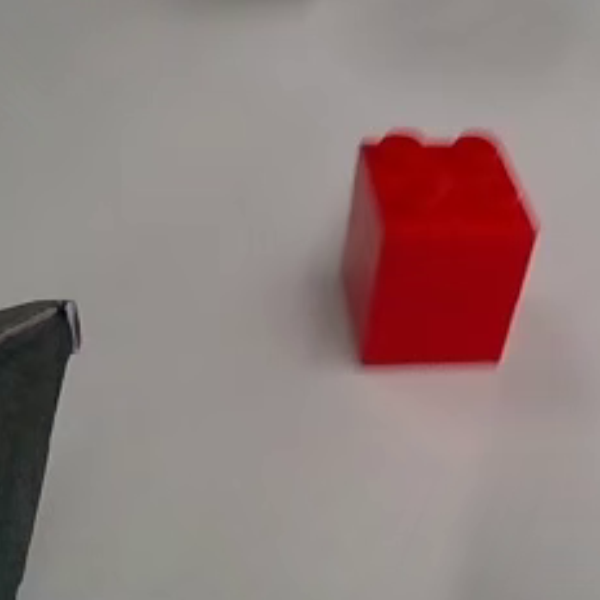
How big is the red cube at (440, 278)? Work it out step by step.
Physical size ≈ 4.6 cm
Opposite edges: (440, 143), (440, 363)
Size in the image = 363 − 143 = 220 px
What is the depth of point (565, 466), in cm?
20.2
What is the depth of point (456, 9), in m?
0.352
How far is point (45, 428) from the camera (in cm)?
9.3
